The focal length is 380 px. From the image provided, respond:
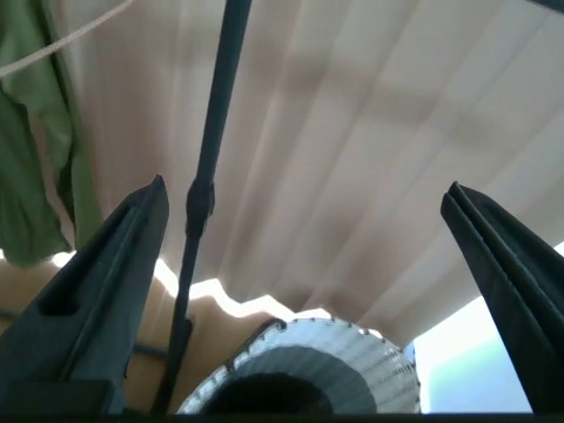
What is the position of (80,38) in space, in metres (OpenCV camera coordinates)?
(-0.300, -0.258, 0.562)

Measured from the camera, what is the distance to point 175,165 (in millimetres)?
775

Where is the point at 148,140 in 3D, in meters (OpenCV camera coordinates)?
(-0.255, -0.136, 0.725)

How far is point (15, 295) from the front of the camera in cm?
93.3

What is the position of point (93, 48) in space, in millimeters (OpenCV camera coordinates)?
(-287, -248, 575)

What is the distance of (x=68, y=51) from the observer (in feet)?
1.900

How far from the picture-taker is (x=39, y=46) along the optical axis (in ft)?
1.810

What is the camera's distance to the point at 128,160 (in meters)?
0.771

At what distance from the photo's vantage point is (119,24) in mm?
542

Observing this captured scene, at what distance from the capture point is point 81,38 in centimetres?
56.3

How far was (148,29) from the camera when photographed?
545mm

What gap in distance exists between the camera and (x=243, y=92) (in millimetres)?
628
